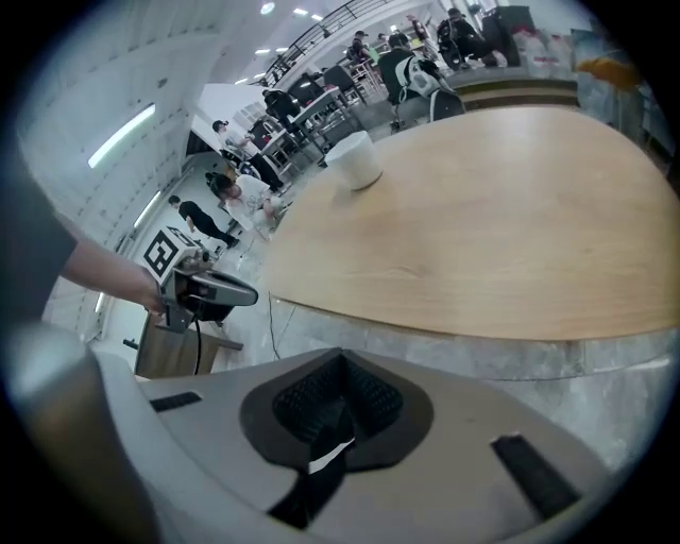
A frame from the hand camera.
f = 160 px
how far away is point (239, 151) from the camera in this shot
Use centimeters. 211.4
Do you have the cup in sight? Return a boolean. true
